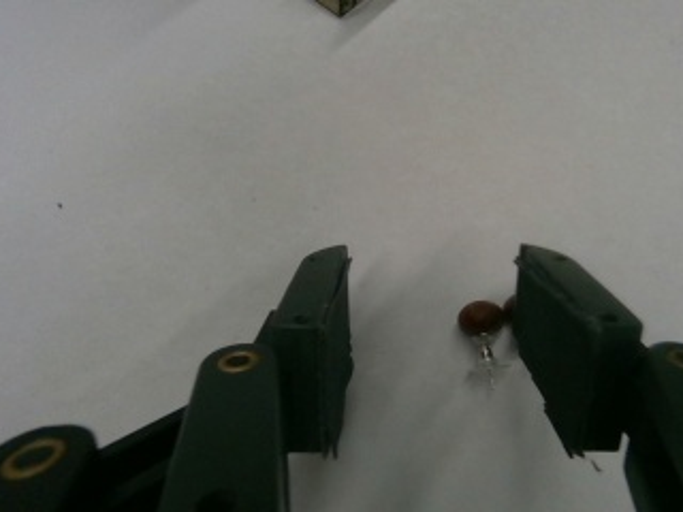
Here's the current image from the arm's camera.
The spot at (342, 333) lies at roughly 88 millimetres from the camera.
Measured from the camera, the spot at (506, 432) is 107 millimetres away.
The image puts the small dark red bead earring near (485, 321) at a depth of 112 millimetres.
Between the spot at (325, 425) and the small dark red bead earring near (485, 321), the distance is 55 millimetres.
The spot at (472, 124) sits 142 millimetres from the camera.
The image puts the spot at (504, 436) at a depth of 106 millimetres.
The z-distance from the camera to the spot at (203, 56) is 154 millimetres.
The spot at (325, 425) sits 74 millimetres from the camera.
